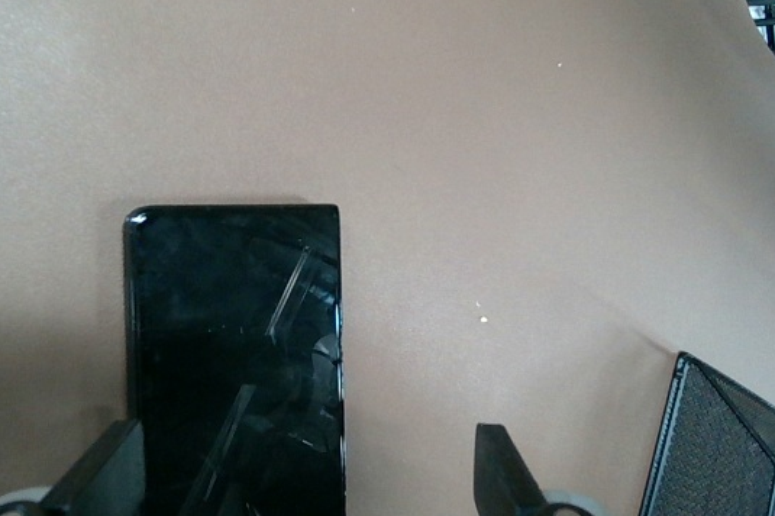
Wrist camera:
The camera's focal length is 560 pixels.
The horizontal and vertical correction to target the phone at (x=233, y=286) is 3cm left and 4cm up.
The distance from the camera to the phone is 18cm.
